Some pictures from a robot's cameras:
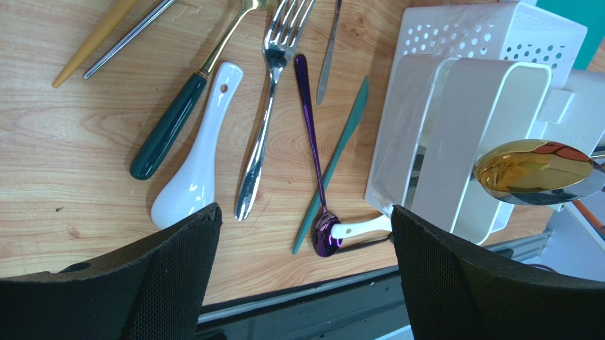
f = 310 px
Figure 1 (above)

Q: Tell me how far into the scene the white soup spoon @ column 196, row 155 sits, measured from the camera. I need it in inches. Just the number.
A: 8.8
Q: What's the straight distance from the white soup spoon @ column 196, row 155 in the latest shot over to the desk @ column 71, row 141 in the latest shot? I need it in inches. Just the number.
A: 2.9
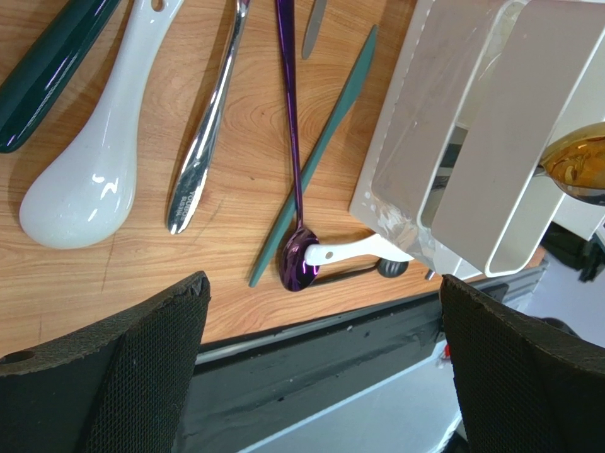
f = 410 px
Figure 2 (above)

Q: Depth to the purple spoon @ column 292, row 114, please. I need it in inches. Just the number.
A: 9.6
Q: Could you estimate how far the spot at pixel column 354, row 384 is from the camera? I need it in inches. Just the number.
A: 19.2
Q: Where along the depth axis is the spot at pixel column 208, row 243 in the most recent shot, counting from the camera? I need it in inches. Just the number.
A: 10.1
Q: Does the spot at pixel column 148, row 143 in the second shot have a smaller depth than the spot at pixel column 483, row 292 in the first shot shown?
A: no
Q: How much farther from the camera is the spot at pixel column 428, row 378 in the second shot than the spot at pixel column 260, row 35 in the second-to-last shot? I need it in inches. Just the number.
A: 17.3
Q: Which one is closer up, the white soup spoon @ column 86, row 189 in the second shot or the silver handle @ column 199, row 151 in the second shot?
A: white soup spoon
